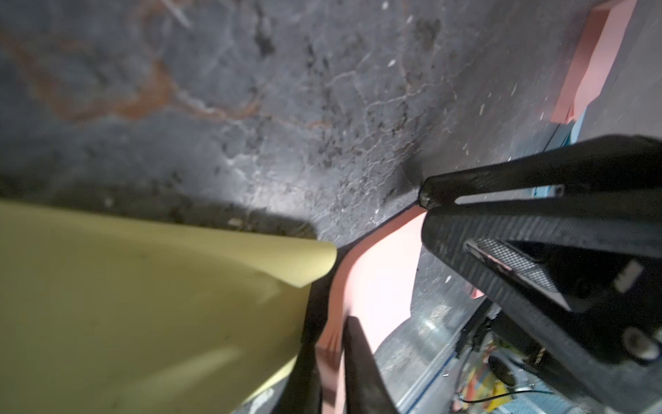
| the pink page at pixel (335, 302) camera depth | 8.3 centimeters |
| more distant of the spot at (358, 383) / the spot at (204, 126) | the spot at (358, 383) |
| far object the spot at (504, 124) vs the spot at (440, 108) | the spot at (504, 124) |
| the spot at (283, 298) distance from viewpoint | 7.4 centimeters |
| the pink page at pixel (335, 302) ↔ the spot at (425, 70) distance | 7.8 centimeters |
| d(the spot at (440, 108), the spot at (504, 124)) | 8.0 centimeters |
